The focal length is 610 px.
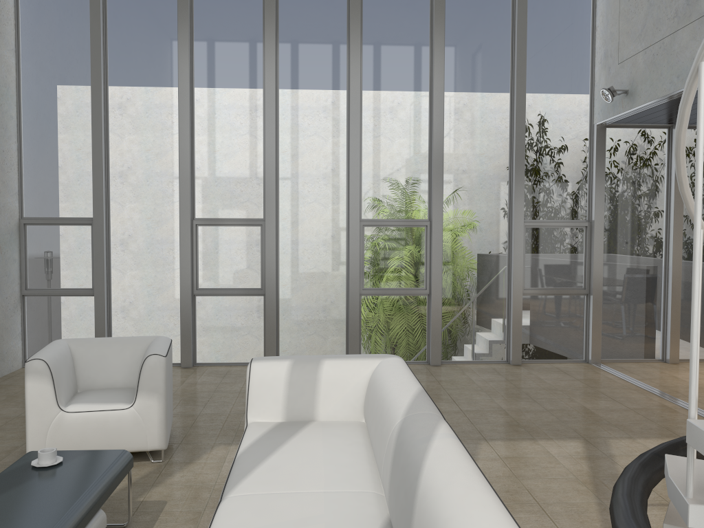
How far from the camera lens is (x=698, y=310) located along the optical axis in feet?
4.87

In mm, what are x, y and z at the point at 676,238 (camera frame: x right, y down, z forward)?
(3656, -283, 6876)

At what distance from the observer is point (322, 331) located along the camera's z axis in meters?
6.81

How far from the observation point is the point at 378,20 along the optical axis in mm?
6690

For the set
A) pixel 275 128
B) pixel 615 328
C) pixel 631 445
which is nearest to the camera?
pixel 631 445

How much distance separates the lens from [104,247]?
21.5 ft

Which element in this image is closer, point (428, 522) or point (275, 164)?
point (428, 522)

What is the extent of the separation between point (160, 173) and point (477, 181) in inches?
138

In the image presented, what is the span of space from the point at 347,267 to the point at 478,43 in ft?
9.46

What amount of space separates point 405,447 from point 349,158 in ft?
15.6

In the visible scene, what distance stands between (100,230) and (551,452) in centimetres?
498

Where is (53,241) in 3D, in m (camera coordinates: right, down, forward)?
(-3.23, -0.24, 6.60)

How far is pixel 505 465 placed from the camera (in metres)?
3.84

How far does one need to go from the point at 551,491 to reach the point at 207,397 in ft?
10.2

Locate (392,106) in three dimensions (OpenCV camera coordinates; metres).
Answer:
(0.44, -1.74, 6.74)

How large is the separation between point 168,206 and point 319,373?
149 inches

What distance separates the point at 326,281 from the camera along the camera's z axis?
679cm

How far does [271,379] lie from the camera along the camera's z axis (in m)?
3.56

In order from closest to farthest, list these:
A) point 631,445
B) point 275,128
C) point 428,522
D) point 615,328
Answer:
point 428,522 < point 631,445 < point 275,128 < point 615,328

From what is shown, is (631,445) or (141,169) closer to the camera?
(631,445)

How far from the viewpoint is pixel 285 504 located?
240cm

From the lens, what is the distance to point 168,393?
4.00 meters
